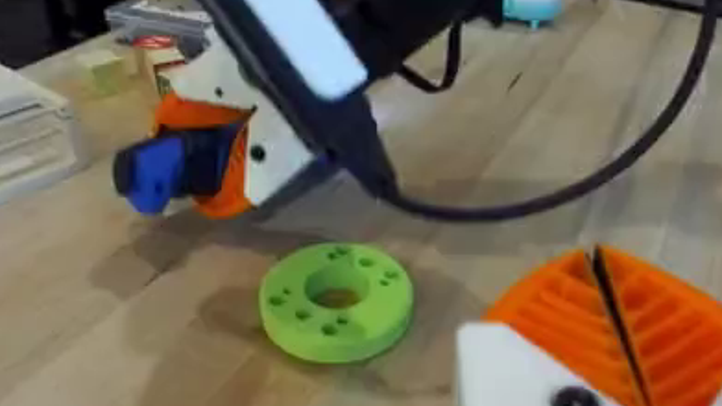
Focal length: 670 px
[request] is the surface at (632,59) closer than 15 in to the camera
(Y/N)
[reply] N
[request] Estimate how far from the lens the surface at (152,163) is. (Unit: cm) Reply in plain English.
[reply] The surface at (152,163) lies at roughly 38.1 cm from the camera.
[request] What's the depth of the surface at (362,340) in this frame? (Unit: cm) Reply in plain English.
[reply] The camera sees the surface at (362,340) at a depth of 36.0 cm.
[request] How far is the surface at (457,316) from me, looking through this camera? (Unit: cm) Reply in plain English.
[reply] Measured from the camera, the surface at (457,316) is 40.0 cm away.
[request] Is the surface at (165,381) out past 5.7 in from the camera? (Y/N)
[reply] Y
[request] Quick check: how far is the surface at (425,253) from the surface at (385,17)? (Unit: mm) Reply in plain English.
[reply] The real-world distance between the surface at (425,253) and the surface at (385,17) is approximately 155 mm.
